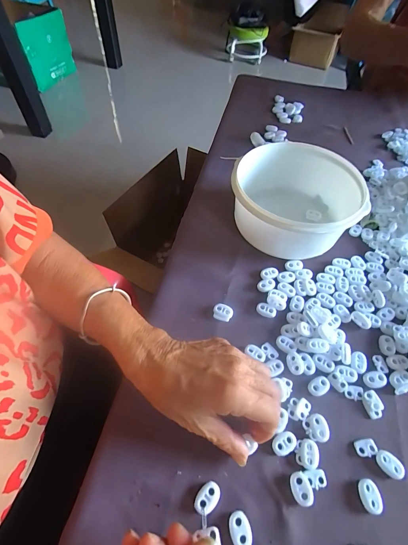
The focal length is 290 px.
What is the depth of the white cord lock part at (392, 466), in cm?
24.4
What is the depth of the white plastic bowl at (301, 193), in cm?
37.1
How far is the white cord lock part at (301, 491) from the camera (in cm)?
23.3
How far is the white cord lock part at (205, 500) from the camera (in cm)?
22.9
